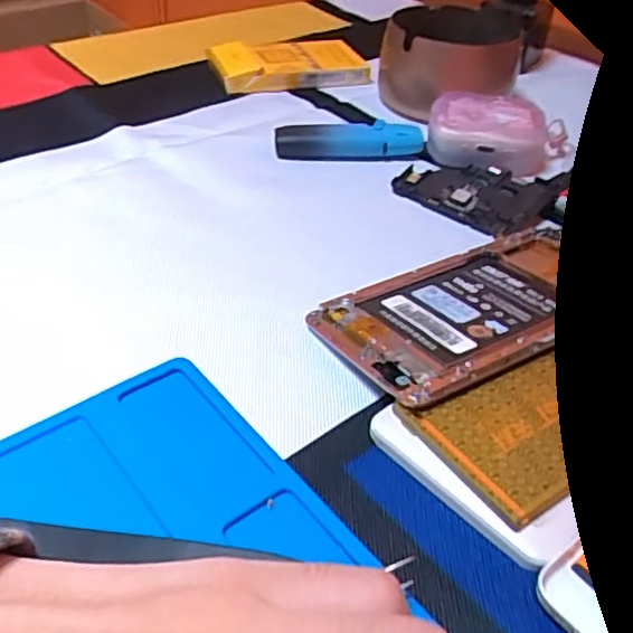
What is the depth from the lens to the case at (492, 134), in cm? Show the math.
Edges: (426, 144), (575, 147)
Physical size across the view ≈ 8.3 cm
Size in pixels = √((575 − 426)² + (147 − 144)²) = 149 px
Focal length ≈ 680 px
Distance from the camera = focal length × physical size ÷ size in pixels = 680 × 8.3 ÷ 149 = 37.9 cm
